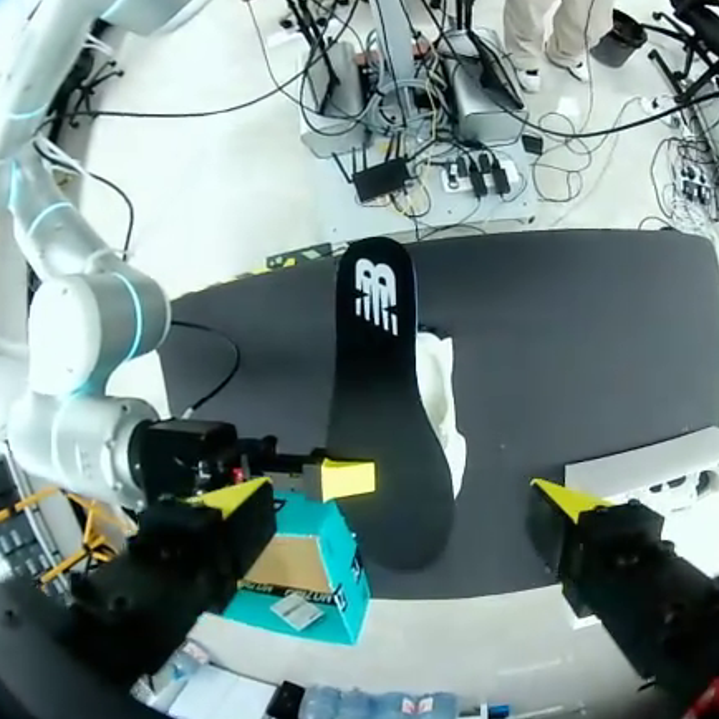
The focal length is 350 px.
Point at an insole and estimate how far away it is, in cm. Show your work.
Position in the image: (385, 405)
Endpoints: (330, 415), (423, 398)
Apparent size = √((423 − 330)² + (415 − 398)²) = 95 px
Physical size ≈ 6.9 cm
Distance = focal length × physical size ÷ apparent size = 350 × 6.9 ÷ 95 = 25.4 cm
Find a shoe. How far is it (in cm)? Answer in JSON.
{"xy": [438, 395], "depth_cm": 49.2}
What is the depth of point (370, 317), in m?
0.251
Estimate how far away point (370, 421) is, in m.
0.247
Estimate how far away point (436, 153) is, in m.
1.100
